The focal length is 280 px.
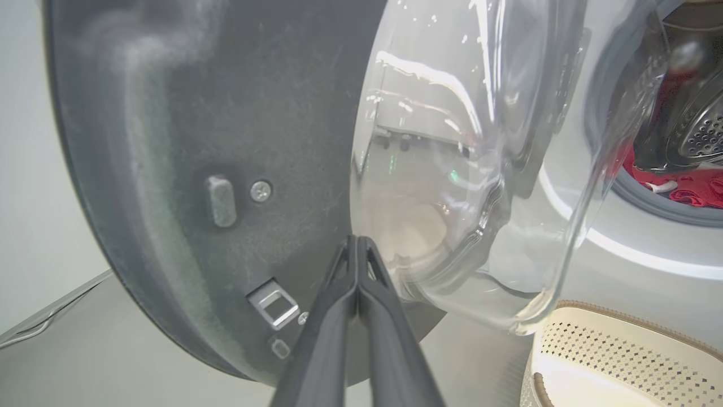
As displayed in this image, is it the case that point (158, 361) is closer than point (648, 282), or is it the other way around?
point (648, 282)

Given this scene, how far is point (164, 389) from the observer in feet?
1.602

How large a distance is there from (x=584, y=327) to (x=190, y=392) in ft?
2.339

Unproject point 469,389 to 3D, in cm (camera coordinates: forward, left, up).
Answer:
(47.6, -19.0, -30.5)

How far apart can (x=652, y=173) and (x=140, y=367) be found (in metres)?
0.948

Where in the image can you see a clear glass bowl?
[429,166]

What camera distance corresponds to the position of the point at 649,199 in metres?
0.382

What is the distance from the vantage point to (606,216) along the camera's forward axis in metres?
0.425

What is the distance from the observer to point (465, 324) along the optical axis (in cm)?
58.0

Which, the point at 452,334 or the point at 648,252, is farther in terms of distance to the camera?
the point at 452,334

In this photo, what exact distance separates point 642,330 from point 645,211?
20.0cm

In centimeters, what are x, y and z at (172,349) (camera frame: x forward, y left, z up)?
(55.2, 39.3, -27.4)

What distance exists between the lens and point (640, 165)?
1.276ft

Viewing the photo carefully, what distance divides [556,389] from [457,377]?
6.56 inches

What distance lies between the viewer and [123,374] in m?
0.511

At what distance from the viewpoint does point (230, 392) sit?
1.594ft

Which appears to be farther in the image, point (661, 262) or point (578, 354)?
point (578, 354)

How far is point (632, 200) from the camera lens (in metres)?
0.396
